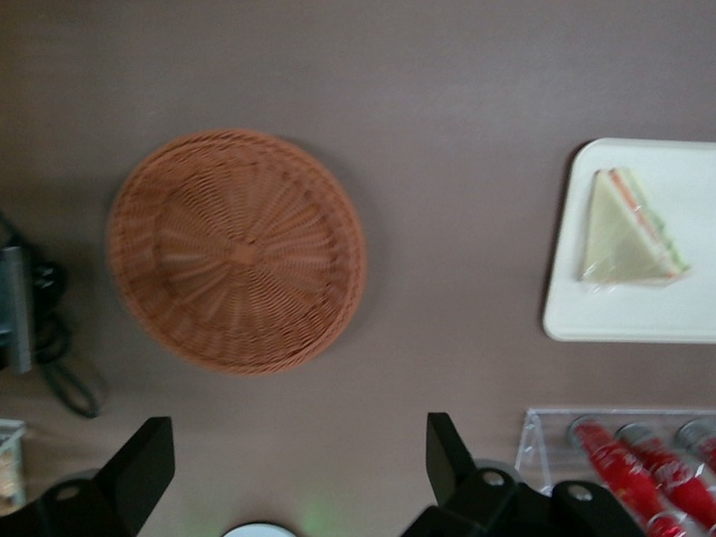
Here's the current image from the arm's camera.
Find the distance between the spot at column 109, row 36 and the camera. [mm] 468mm
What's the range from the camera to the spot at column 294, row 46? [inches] 18.8in
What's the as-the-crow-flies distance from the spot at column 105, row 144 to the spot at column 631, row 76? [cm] 61.5cm
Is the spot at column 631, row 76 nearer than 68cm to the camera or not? Yes
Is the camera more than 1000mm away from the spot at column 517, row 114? No
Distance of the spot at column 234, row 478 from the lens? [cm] 65.8cm
